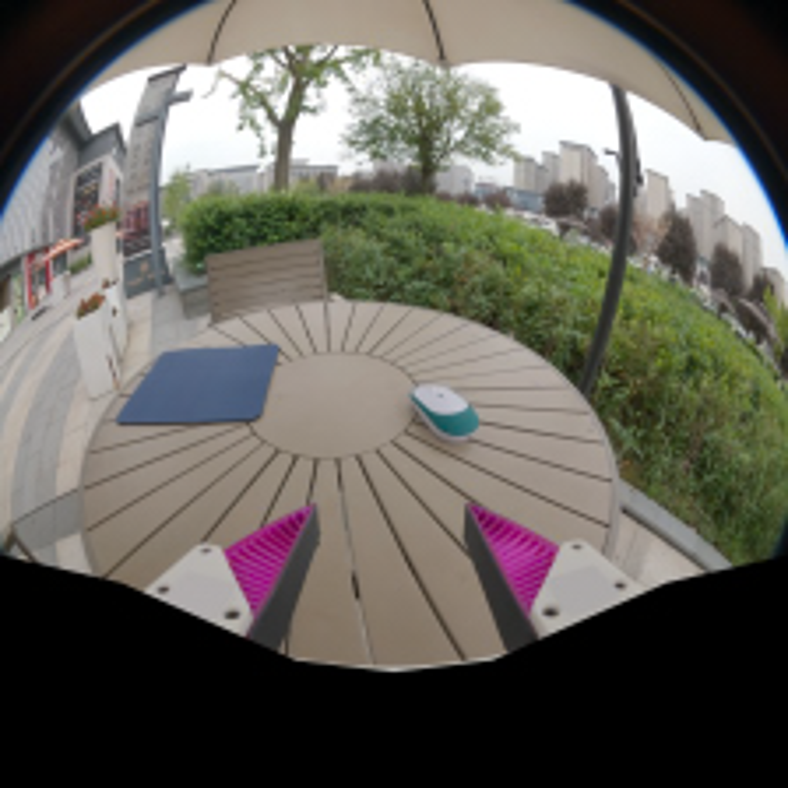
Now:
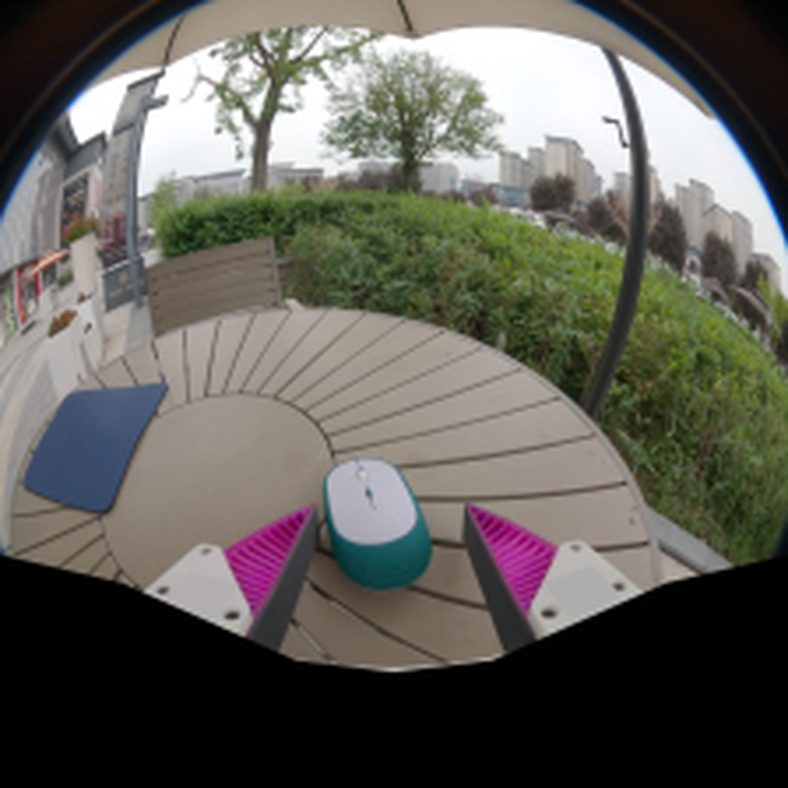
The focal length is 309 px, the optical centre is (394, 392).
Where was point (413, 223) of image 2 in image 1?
[432, 228]
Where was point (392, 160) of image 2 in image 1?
[408, 162]
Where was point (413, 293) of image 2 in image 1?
[432, 294]
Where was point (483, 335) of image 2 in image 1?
[498, 329]
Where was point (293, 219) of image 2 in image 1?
[317, 219]
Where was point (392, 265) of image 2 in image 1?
[412, 267]
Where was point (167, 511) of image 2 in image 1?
[312, 413]
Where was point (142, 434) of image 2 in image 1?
[271, 374]
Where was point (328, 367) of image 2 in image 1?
[399, 340]
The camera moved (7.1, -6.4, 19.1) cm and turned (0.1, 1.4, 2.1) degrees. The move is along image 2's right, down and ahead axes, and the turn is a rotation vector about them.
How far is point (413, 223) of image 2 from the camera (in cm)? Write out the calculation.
Same point in image 1: (432, 228)
Lens distortion: too large to triangulate
Depth by eye ≈ 248.2 cm
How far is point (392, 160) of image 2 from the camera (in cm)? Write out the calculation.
Same point in image 1: (408, 162)
Lens distortion: too large to triangulate
Depth by eye ≈ 443.6 cm
